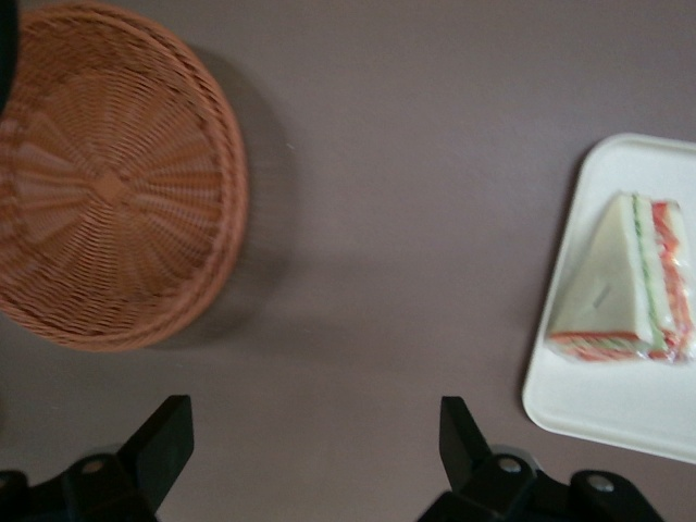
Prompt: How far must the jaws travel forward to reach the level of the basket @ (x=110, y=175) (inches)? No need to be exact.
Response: About 10 in, forward only.

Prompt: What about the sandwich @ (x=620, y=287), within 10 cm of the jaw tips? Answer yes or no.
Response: no

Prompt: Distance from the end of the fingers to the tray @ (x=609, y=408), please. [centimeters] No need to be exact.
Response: 34 cm away.

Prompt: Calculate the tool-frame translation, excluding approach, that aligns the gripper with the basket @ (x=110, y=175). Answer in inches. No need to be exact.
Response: You'd move 8 in left and 4 in up.

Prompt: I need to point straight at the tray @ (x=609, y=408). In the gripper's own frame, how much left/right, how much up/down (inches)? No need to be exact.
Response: Go 10 in right and 4 in down.

